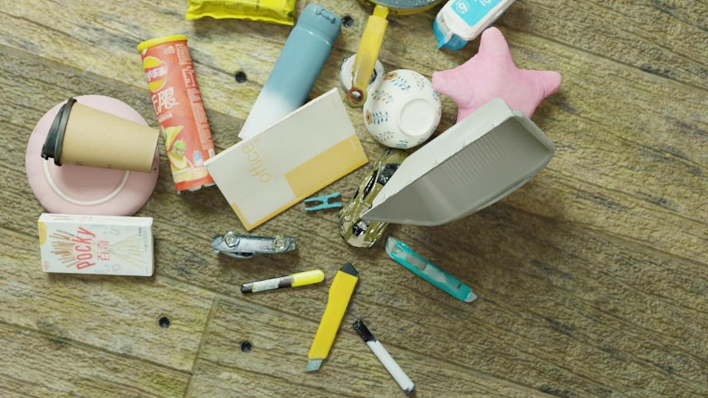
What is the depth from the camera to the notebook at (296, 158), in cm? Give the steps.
Opposite edges: (223, 196), (352, 122)
Real span across the view ~ 20.8 cm
Apparent span = sqrt((352 - 223)**2 + (196 - 122)**2) = 149 px
Focal length ~ 720 px
Distance from the camera = focal length * real span / apparent span = 720 * 20.8 / 149 = 100.5 cm
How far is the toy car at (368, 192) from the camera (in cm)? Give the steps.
Opposite edges: (408, 154), (345, 241)
Real span across the view ~ 15.5 cm
Apparent span = sqrt((408 - 345)**2 + (241 - 154)**2) = 107 px
Distance from the camera = focal length * real span / apparent span = 720 * 15.5 / 107 = 104.3 cm
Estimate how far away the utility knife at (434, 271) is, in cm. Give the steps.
Opposite edges: (386, 242), (473, 301)
Real span across the view ~ 15.4 cm
Apparent span = sqrt((473 - 386)**2 + (301 - 242)**2) = 105 px
Distance from the camera = focal length * real span / apparent span = 720 * 15.4 / 105 = 105.6 cm
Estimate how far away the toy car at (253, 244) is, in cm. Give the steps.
Opposite edges: (211, 243), (295, 249)
Real span across the view ~ 12.1 cm
Apparent span = sqrt((295 - 211)**2 + (249 - 243)**2) = 84 px
Distance from the camera = focal length * real span / apparent span = 720 * 12.1 / 84 = 103.7 cm
